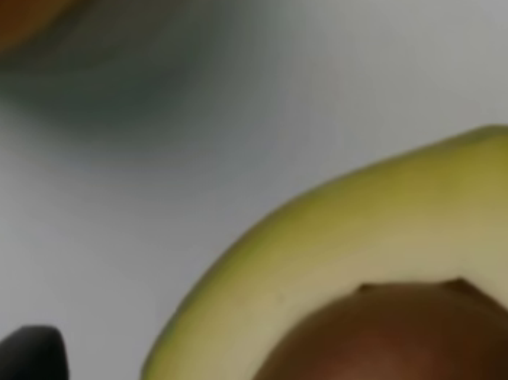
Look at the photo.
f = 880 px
In a straight line, how far is the halved avocado located at (481, 300) from the fingertips?
=> About 0.9 inches.
